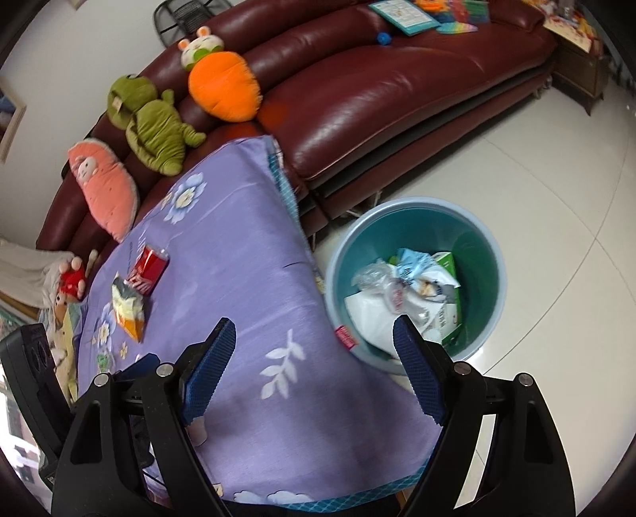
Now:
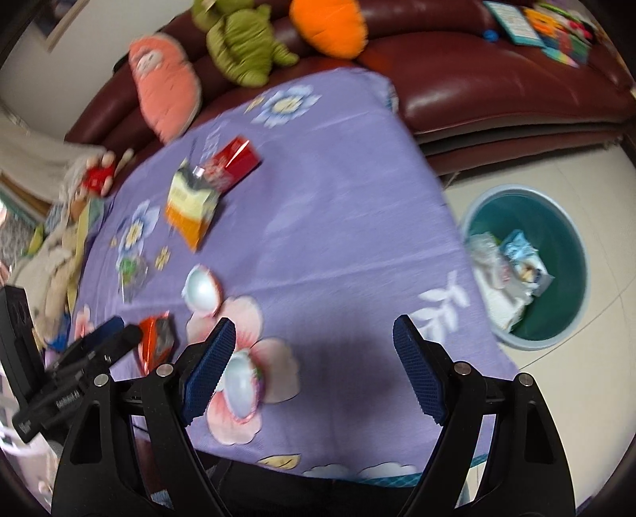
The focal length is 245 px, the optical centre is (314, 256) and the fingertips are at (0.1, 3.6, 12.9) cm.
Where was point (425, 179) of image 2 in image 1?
[271, 246]
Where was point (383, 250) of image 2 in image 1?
[239, 322]
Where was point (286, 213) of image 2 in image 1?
[182, 304]
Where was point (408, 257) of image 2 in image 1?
[255, 324]
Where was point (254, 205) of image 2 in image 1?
[166, 300]
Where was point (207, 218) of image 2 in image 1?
[139, 317]
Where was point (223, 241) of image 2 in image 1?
[154, 332]
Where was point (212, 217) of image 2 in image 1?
[143, 315]
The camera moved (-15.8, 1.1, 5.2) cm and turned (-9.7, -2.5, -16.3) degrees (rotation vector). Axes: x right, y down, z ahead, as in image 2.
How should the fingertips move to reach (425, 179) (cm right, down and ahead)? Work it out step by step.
Same point in image 1: (271, 246)
Lens distortion: too large to triangulate
Depth: about 25.3 cm
Right of the camera: about 12.9 cm
Down from the camera: about -8.9 cm
Offset = (right, down, depth) - fingertips = (12.9, -8.9, 25.3) - (0.1, 3.6, 12.9) = (12.8, -12.5, 12.4) cm
Between the fingers? no
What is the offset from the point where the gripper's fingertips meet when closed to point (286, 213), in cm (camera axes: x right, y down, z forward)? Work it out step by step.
Same point in image 1: (182, 304)
Lens distortion: too large to triangulate
Depth: about 29.3 cm
Right of the camera = (x - centre x) * depth / focal length = (286 - 314) * 29.3 / 245 = -3.3 cm
Down from the camera = (y - centre y) * depth / focal length = (213 - 256) * 29.3 / 245 = -5.1 cm
Offset = (right, down, depth) - fingertips = (-3.3, -5.1, 29.3) - (0.1, 3.6, 12.9) = (-3.4, -8.7, 16.4) cm
Between the fingers? no
